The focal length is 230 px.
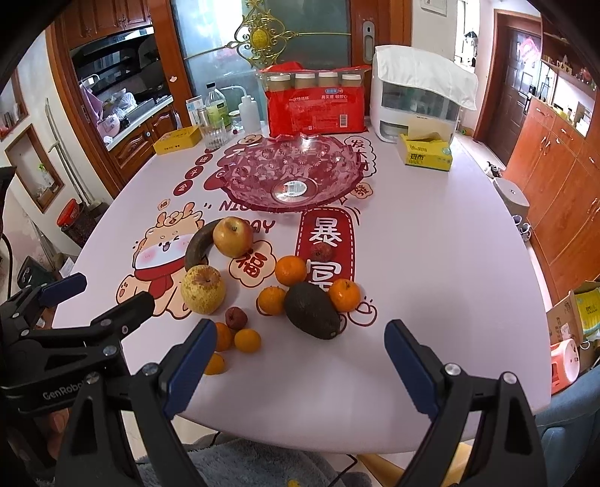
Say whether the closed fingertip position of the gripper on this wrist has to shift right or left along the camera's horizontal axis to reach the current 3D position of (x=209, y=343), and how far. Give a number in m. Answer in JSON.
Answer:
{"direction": "left", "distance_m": 0.048}

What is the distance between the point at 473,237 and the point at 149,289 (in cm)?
63.3

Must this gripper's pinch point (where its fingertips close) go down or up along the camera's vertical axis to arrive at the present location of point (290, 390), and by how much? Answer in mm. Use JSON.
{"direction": "down", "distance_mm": 130}

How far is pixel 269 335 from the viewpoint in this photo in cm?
29.7

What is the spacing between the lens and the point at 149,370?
0.070 metres

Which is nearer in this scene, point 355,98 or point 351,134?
point 355,98

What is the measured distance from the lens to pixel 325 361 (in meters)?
0.272

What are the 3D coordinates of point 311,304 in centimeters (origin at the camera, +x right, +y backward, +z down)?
(1.3, -26.8, 5.5)

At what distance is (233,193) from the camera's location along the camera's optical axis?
0.377 meters

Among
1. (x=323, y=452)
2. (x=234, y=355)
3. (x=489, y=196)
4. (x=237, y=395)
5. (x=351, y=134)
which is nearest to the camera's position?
(x=323, y=452)

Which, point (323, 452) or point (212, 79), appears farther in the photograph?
point (212, 79)

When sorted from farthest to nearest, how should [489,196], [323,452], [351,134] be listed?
[351,134] → [489,196] → [323,452]

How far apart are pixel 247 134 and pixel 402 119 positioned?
0.481 meters

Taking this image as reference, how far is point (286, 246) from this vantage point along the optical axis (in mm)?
382

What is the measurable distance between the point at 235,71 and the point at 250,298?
2.581ft

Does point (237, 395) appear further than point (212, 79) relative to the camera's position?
No

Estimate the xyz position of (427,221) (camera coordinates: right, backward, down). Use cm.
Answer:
(24.6, -39.4, -7.1)

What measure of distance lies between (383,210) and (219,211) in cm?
32.8

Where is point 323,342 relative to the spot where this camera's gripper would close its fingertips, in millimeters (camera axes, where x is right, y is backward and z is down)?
(29, -158, 76)

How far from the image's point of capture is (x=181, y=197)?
1.619 ft

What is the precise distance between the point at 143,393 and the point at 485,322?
41.7 cm

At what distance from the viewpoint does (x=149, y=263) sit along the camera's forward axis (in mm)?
385

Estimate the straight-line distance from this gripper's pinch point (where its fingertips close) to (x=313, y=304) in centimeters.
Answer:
14.1

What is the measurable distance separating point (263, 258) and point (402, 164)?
0.423 meters

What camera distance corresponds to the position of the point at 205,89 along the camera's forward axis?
0.641 meters

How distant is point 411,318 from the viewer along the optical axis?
29.3 centimetres

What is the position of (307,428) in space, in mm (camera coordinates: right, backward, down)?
(8, -223, 208)
